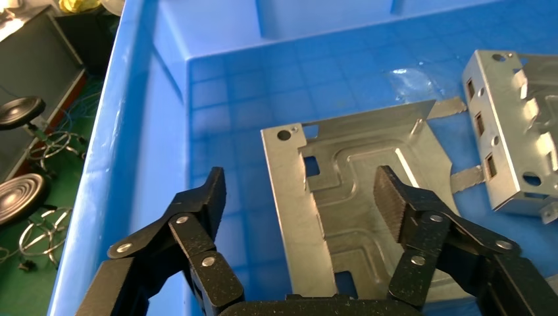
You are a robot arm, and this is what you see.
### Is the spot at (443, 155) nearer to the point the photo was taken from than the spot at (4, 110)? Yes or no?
yes

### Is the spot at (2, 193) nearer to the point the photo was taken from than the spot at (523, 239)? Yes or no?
no

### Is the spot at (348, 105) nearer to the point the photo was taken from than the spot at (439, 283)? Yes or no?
no

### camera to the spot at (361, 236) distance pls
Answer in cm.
roughly 15.4 centimetres

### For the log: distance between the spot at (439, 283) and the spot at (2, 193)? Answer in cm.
roughly 135.1 centimetres

